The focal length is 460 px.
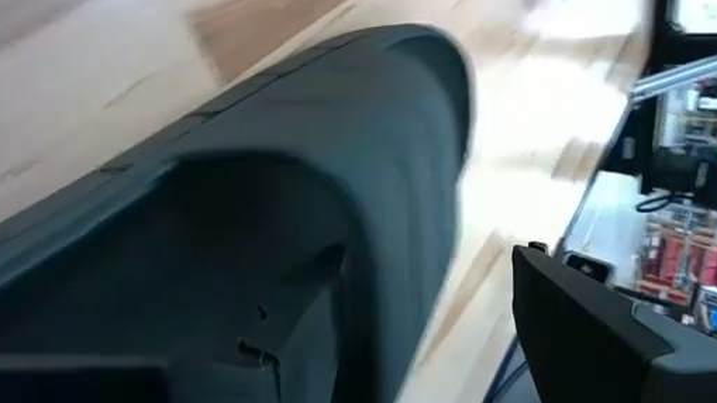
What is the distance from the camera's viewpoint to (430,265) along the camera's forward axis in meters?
0.133

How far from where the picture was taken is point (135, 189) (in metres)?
0.107

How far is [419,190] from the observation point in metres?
0.121

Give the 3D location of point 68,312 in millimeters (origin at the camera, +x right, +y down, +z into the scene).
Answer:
(-60, 23, 100)

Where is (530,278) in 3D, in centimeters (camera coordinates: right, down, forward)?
(3.4, 1.5, 8.8)

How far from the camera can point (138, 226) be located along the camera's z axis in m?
0.110

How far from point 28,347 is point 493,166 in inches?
9.95

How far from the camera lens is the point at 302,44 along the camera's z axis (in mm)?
153

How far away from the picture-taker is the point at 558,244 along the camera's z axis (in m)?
0.442

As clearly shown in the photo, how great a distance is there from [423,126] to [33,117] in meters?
0.091

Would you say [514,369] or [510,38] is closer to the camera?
[510,38]

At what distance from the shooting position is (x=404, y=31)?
15.3 cm

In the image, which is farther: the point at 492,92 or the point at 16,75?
the point at 492,92

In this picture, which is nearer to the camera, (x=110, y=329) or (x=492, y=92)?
(x=110, y=329)

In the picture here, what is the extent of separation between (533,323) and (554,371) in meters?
0.010

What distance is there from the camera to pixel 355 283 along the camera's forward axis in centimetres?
10.6
